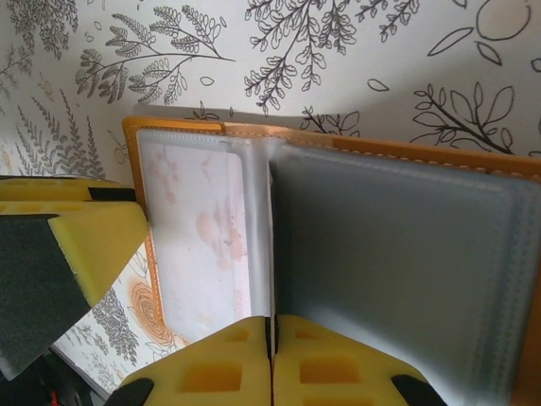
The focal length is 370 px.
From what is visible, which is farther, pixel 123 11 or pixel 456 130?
pixel 123 11

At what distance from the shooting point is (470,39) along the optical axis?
0.075 meters

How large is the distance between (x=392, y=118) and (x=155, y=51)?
0.095 meters

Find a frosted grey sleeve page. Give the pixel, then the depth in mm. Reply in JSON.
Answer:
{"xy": [396, 259], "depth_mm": 88}

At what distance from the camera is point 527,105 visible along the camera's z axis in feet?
0.238

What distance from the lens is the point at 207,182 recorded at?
12.6 centimetres

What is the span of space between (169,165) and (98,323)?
0.618 ft

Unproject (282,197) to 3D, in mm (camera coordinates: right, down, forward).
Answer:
(3, -2, 109)

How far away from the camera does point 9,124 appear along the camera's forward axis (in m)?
0.263

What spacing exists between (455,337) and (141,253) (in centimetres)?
15.4

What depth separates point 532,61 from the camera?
2.75 inches

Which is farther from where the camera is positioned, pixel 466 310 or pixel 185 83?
pixel 185 83

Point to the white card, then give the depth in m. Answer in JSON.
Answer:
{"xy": [199, 241], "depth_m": 0.139}

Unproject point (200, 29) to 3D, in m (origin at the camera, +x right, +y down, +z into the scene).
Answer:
(-0.023, -0.057, 0.120)

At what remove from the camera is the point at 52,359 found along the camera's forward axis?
0.373 metres

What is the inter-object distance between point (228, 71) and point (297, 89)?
27 millimetres

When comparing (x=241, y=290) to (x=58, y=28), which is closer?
(x=241, y=290)

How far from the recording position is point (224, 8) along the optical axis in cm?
11.1

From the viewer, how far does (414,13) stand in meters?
0.080
